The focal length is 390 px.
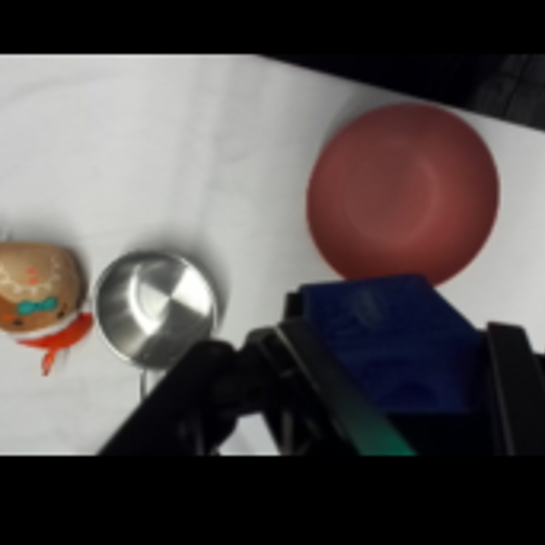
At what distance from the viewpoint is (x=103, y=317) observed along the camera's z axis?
1.395 ft

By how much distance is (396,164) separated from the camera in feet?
1.29

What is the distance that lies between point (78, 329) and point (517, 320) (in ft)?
1.64

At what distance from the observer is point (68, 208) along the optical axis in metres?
0.44

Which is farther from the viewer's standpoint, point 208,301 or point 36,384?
point 36,384

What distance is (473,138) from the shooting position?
0.34 meters

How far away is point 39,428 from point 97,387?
0.10 metres

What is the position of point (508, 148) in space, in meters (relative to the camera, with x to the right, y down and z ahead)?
(0.244, -0.129, 0.386)

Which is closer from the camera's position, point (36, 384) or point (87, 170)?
point (87, 170)

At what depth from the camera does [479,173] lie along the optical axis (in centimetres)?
35.3

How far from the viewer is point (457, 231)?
381mm

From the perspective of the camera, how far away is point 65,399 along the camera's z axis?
49.6 centimetres

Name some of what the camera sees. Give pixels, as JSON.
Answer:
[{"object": "blue cube", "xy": [390, 345]}]

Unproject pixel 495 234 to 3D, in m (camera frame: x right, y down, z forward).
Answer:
(0.241, -0.041, 0.407)

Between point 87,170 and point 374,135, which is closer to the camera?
point 374,135

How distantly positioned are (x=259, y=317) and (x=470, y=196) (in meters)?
0.26

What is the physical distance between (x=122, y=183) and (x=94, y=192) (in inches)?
1.38

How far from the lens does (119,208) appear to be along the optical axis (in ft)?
1.42
